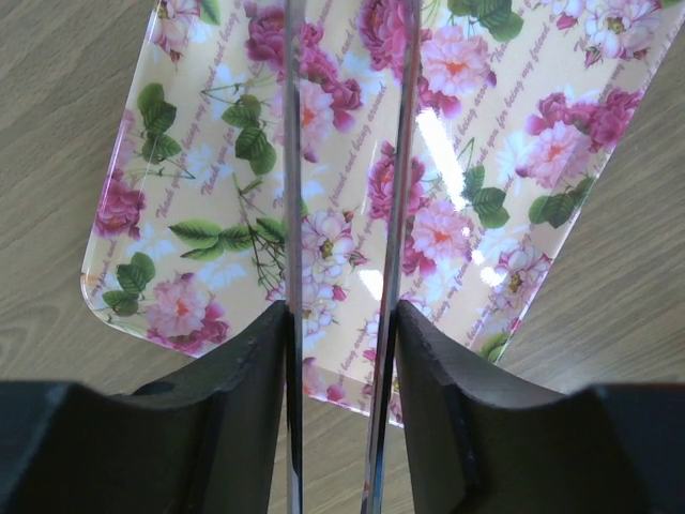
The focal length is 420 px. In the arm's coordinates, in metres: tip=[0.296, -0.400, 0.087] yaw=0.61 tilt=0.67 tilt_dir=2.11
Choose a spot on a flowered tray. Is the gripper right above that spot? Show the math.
Flowered tray: at (531, 88)
Going straight down, the gripper lands at: (335, 266)
Error right in the picture: about 0.095 m
Error up in the picture: about 0.087 m
Picture right, in the arm's axes = (cos(yaw), sin(yaw)) = (cos(0.61), sin(0.61)) = (0.820, 0.573)
Picture up, in the arm's axes = (-sin(yaw), cos(yaw)) = (-0.573, 0.820)
Move = error right * picture right + error up * picture up = 0.095 * (0.820, 0.573) + 0.087 * (-0.573, 0.820) = (0.028, 0.126) m
Target = tip + move = (0.296, -0.400) + (0.028, 0.126) = (0.324, -0.274) m
Distance to move = sqrt(0.028^2 + 0.126^2) = 0.129 m
Lined up (within 0.02 m)? 0.129 >= 0.02, so no
